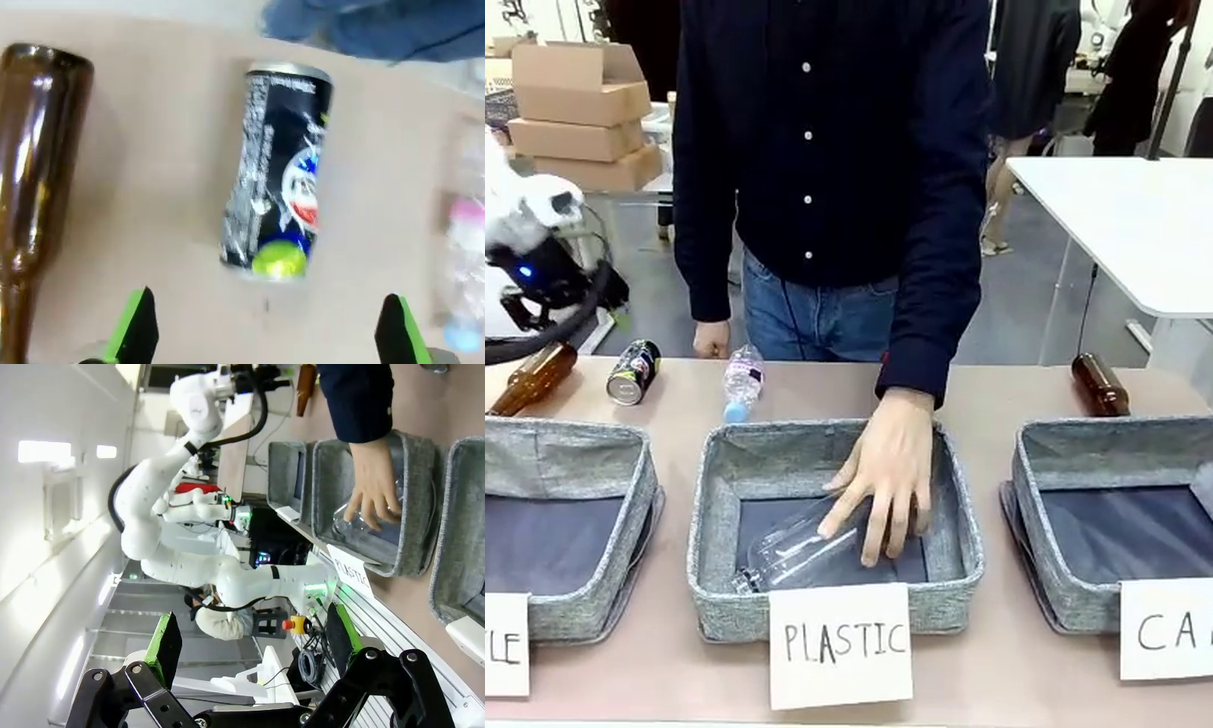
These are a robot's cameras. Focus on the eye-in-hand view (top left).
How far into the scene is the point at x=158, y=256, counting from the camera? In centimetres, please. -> Depth: 25.1 centimetres.
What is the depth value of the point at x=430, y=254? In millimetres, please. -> 293 millimetres.
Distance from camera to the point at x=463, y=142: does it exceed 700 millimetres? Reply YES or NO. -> NO
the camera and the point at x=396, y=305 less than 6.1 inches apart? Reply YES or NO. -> YES
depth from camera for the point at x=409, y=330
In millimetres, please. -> Around 110 millimetres.
